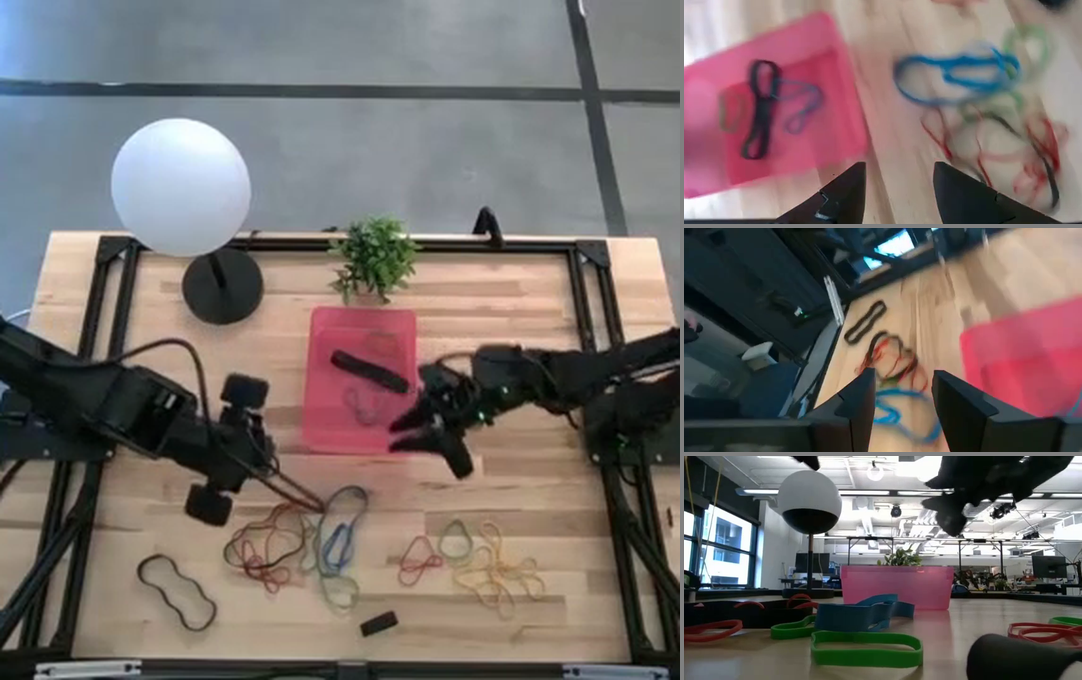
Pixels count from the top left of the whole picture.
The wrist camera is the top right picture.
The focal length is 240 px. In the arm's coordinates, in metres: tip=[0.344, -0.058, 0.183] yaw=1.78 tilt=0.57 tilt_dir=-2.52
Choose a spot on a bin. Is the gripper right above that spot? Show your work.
Bin: at (697, 168)
Going straight down, the gripper lands at: (931, 174)
Error right in the picture ≈ -0.319 m
Error up in the picture ≈ 0.008 m
Picture right, in the arm's axes = (cos(yaw), sin(yaw)) = (cos(1.78), sin(1.78)) = (-0.208, 0.978)
Picture up, in the arm's axes = (-sin(yaw), cos(yaw)) = (-0.978, -0.208)
Move = error right × picture right + error up × picture up = -0.319 × (-0.208, 0.978) + 0.008 × (-0.978, -0.208) = (0.059, -0.314) m
New position = tip + move = (0.344, -0.058) + (0.059, -0.314) = (0.403, -0.372) m
Length of the move = √(0.059² + (-0.314)²) = 0.319 m
Lined up (within 0.02 m)? 0.319 ≥ 0.02, so no
